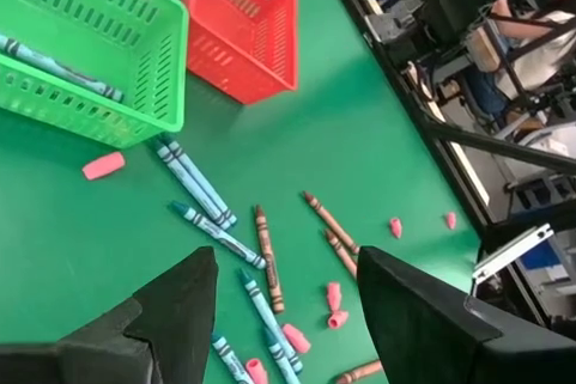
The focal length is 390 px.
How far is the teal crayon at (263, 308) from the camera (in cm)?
31.1
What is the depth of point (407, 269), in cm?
8.8
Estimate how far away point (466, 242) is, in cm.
66.2
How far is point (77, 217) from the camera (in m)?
0.234
